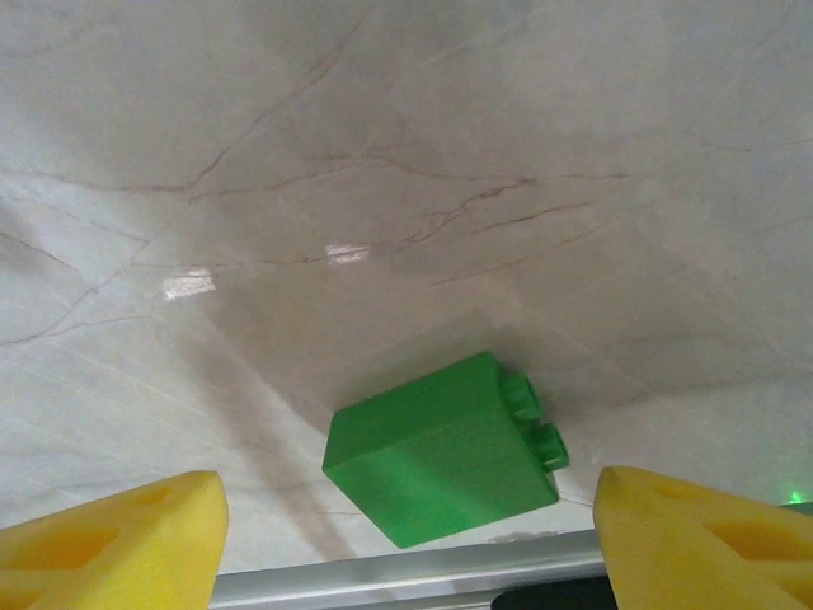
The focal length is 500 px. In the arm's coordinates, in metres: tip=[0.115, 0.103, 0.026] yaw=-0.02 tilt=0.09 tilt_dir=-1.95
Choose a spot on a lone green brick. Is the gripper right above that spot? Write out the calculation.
Lone green brick: at (438, 450)
Where the gripper would land: (409, 472)
Offset right in the picture ≈ 0.006 m
Offset up in the picture ≈ 0.006 m
Picture right, in the arm's axes = (cos(yaw), sin(yaw)) = (cos(-0.02), sin(-0.02)) = (1.000, -0.020)
Picture up, in the arm's axes = (-sin(yaw), cos(yaw)) = (0.020, 1.000)
Move = offset right * picture right + offset up * picture up = 0.006 * (1.000, -0.020) + 0.006 * (0.020, 1.000) = (0.006, 0.006) m
Goal = tip + move = (0.115, 0.103) + (0.006, 0.006) = (0.121, 0.109) m
Distance to move = sqrt(0.006^2 + 0.006^2) = 0.008 m
Lined up (within 0.02 m)? 0.008 < 0.02, so yes
